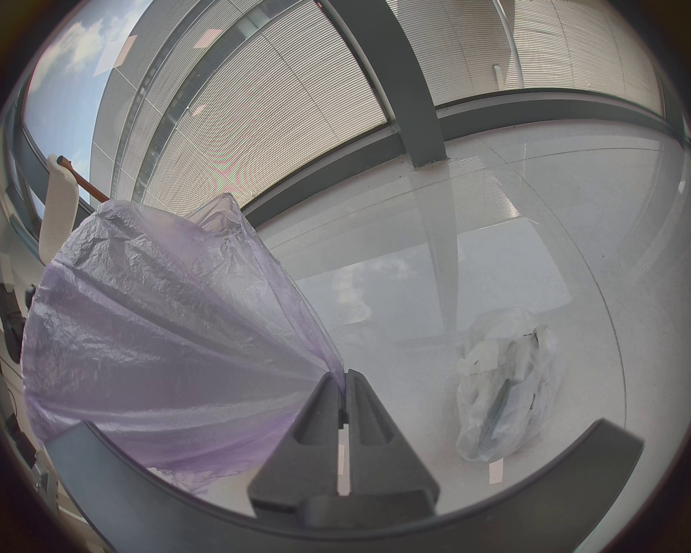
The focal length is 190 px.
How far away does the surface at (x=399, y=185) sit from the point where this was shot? 29.9cm
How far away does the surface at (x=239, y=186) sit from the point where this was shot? 51.8cm
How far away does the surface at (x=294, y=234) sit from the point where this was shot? 38.6cm
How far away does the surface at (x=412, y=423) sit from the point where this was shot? 13.1cm
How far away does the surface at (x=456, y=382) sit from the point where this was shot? 13.2cm
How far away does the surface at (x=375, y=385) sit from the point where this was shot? 16.6cm
